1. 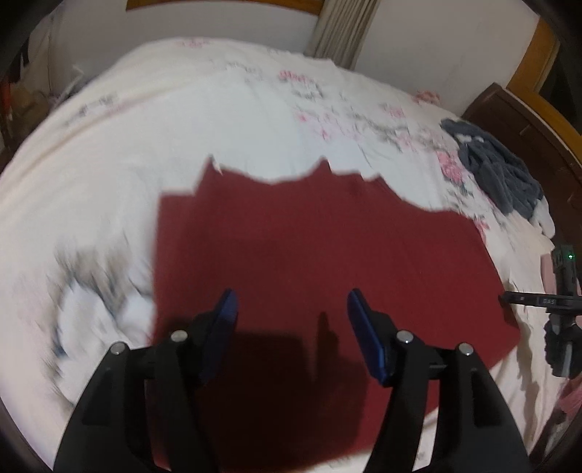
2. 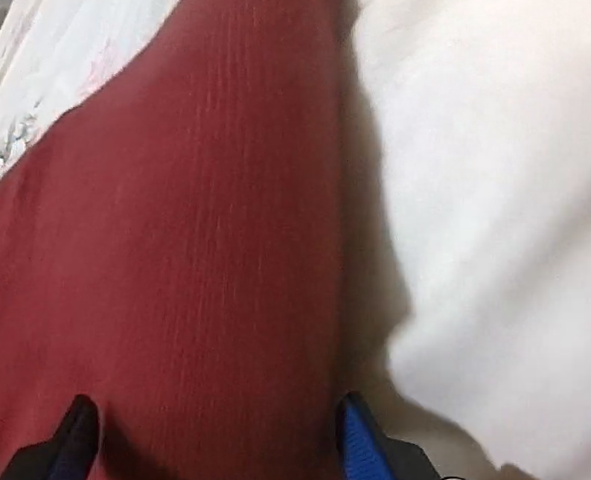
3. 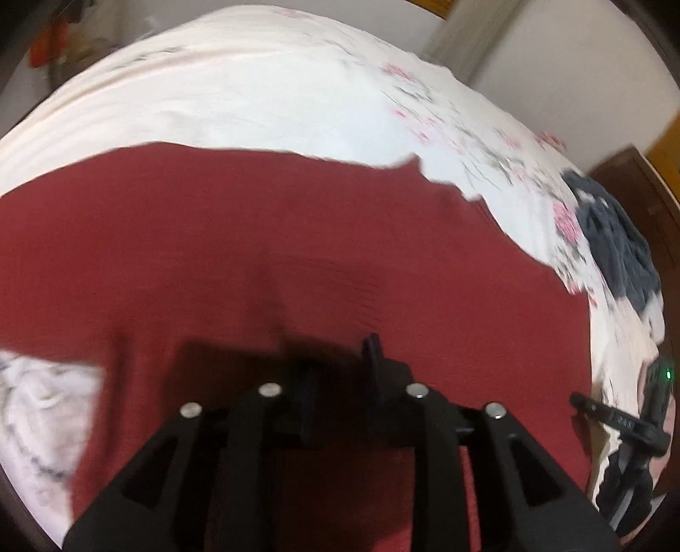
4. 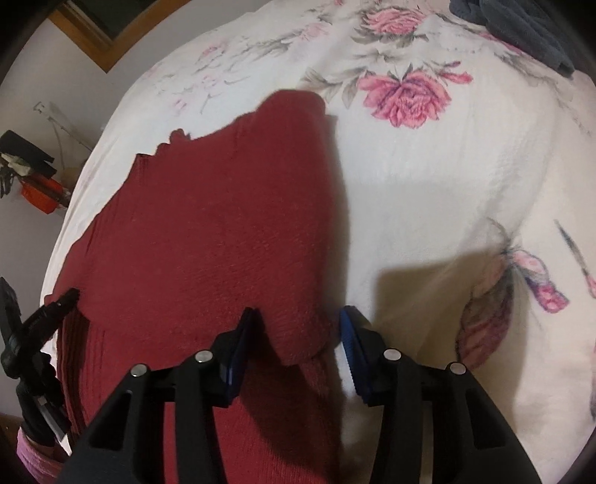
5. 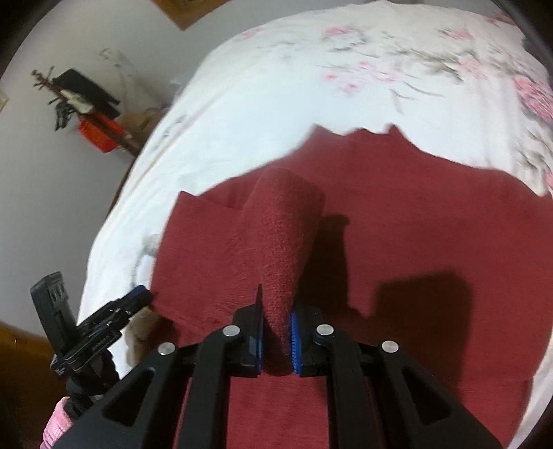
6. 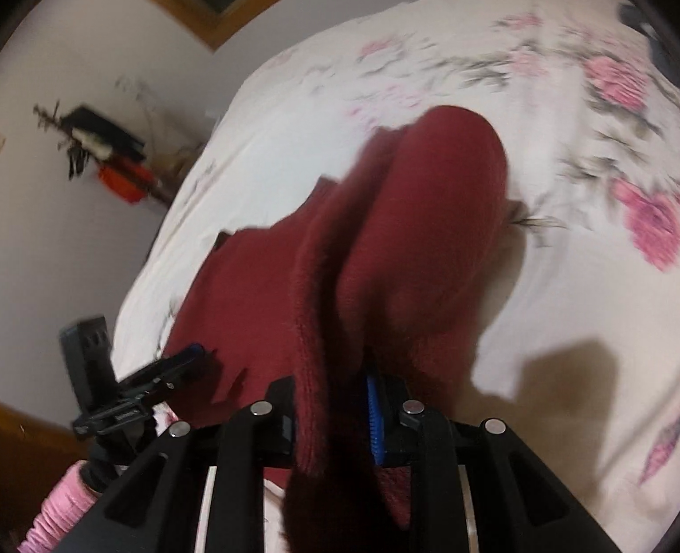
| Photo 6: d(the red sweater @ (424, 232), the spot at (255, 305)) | 22.7 centimeters. |
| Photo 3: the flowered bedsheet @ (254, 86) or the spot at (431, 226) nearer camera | The spot at (431, 226). |
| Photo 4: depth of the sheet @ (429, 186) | 11.2 centimeters. |
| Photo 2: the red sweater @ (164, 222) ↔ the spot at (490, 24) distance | 12.7 centimeters. |
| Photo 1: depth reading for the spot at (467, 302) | 24.1 centimeters. |
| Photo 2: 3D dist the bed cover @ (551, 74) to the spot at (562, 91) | 0.7 centimeters. |
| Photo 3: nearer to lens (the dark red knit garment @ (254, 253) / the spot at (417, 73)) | The dark red knit garment @ (254, 253). |
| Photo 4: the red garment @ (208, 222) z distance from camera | 16.2 centimeters. |
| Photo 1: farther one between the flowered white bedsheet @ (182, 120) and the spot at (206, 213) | The flowered white bedsheet @ (182, 120). |
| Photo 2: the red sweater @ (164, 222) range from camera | 13.1 centimeters. |
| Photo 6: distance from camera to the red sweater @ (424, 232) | 11.7 centimeters. |
